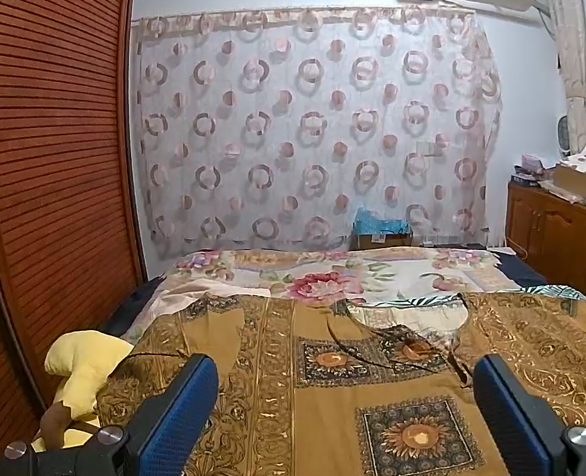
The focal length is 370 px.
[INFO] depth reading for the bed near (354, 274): 132.9 centimetres
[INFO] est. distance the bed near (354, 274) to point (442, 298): 79.8 centimetres
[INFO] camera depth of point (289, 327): 46.4 centimetres
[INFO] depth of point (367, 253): 153.7 centimetres
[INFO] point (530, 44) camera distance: 183.2 centimetres
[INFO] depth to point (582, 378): 28.5 centimetres
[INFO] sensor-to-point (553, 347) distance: 36.3 centimetres
